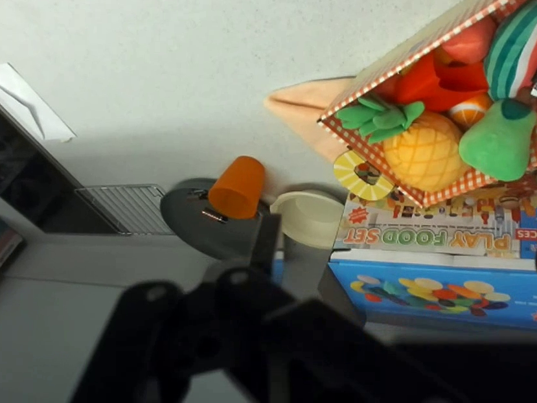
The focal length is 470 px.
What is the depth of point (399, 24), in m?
0.525
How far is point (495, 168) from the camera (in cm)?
47.9
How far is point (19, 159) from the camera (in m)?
0.984
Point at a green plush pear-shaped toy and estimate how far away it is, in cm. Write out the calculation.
Position in the image: (495, 141)
Endpoints: (484, 173), (519, 102)
Span in pixels = √((519 - 484)² + (173 - 102)²) = 79 px
Real span ≈ 8.0 cm
Depth = focal length × real span / span in pixels = 470 × 8.0 / 79 = 47.6 cm
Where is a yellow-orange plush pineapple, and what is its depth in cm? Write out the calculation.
Position in the image: (423, 159)
Endpoints: (397, 176), (461, 132)
Span in pixels = √((461 - 397)² + (176 - 132)²) = 78 px
Real span ≈ 8.4 cm
Depth = focal length × real span / span in pixels = 470 × 8.4 / 78 = 50.6 cm
